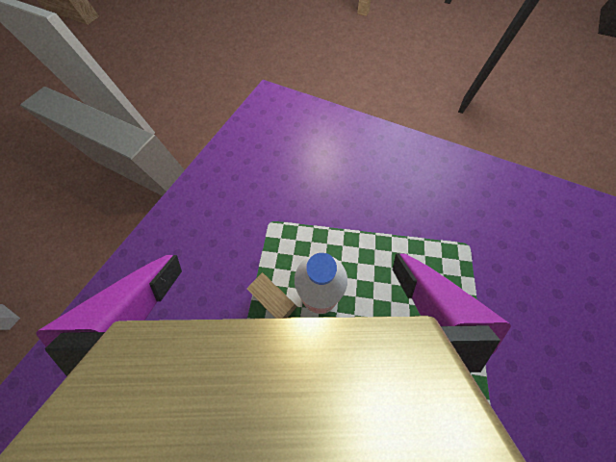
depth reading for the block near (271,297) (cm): 37
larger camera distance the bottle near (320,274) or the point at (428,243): point at (428,243)
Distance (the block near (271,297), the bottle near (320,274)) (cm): 18
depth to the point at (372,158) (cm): 53
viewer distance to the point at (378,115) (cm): 152
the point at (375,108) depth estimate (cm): 154
